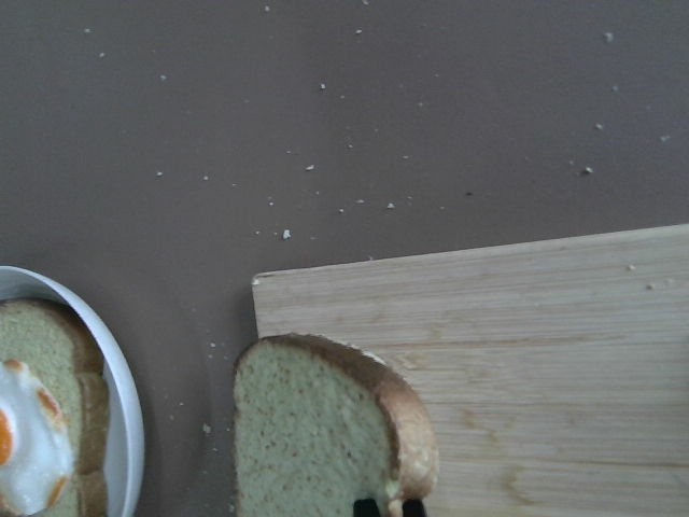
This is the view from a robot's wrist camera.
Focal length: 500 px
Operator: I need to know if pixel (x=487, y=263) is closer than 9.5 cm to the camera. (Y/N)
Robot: N
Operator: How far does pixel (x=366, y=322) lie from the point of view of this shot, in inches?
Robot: ~8.9 in
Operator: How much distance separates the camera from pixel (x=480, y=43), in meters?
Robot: ~0.223 m
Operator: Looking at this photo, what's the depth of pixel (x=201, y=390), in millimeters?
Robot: ~283 mm
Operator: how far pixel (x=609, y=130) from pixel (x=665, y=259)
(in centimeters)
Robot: ~5.8 cm
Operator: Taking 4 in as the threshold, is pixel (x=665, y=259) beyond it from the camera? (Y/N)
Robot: Y
